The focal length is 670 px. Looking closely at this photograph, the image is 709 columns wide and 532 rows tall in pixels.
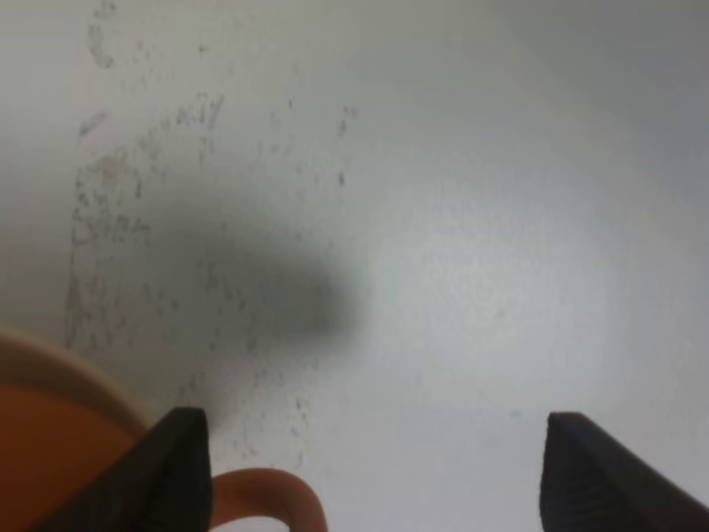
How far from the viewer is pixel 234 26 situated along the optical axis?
0.147 m

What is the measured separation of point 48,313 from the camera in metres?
0.156

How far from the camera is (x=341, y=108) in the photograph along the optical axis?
0.506 feet

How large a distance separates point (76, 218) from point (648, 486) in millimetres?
125

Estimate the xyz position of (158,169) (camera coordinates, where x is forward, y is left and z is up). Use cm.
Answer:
(15.2, 4.3, 2.1)

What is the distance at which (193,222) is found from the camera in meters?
0.156

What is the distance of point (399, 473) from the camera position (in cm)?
17.7

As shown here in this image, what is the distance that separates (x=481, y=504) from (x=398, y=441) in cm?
3.0

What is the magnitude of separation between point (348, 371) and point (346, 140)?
0.057 m

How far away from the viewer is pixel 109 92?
0.147 meters

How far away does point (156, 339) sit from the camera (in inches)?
6.33

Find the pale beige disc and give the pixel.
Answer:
(61, 369)

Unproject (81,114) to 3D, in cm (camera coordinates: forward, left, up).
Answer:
(14.6, 5.8, 3.2)

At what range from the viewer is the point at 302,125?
0.505 ft

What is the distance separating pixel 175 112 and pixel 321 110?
0.032m
